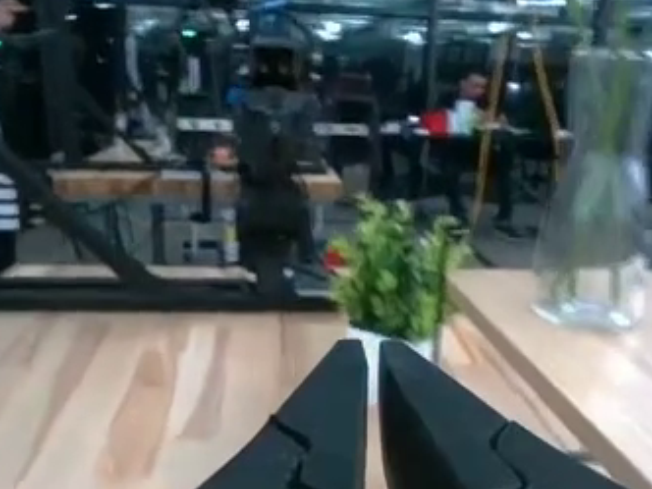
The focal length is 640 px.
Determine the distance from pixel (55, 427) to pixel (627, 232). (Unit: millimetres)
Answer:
428 mm
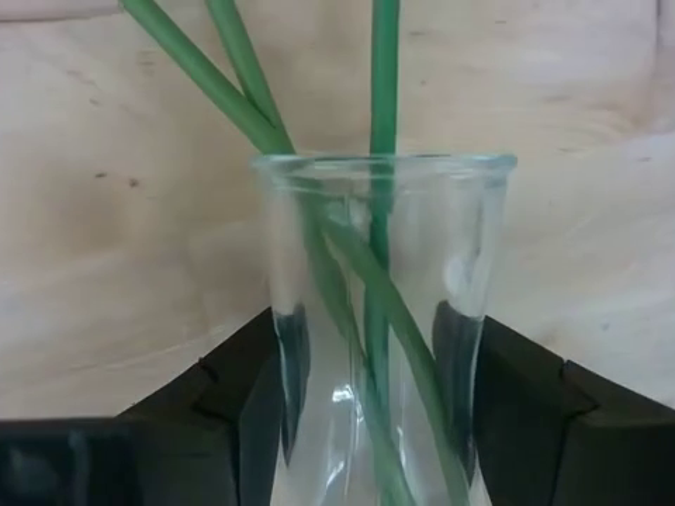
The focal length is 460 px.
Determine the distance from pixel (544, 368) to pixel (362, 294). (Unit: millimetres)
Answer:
41 mm
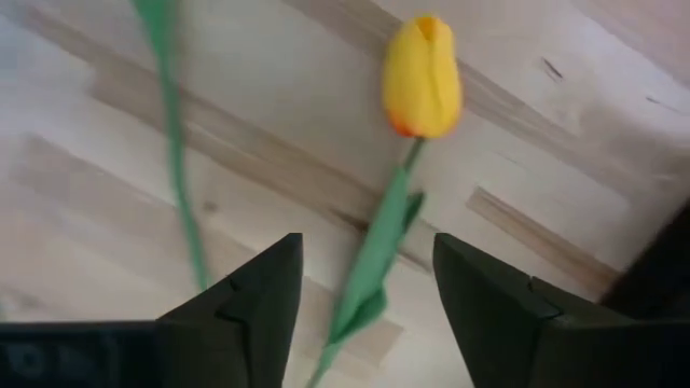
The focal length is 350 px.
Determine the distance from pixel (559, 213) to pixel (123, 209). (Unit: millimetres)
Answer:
218 mm
